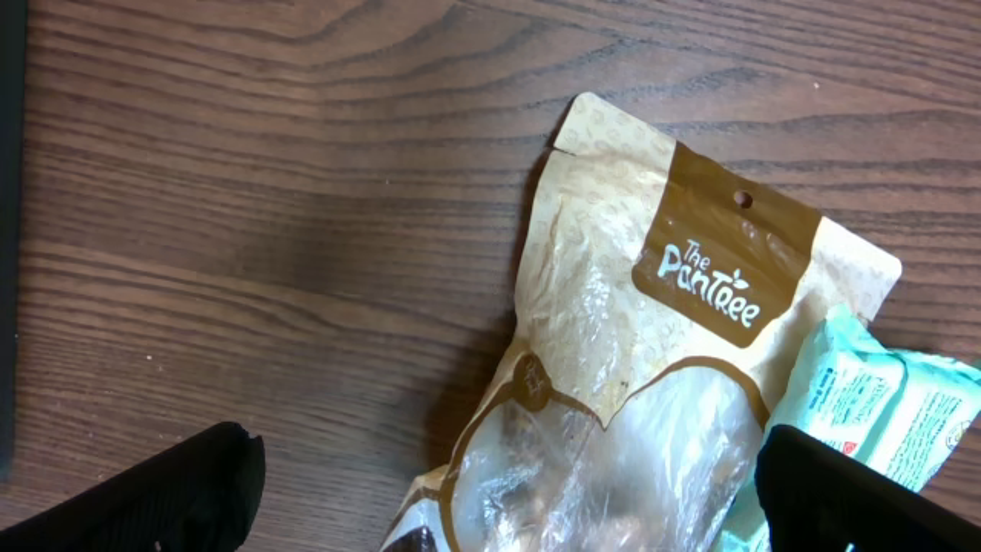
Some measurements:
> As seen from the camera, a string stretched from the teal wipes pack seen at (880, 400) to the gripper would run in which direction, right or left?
left
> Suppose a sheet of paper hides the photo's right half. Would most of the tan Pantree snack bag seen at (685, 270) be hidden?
yes
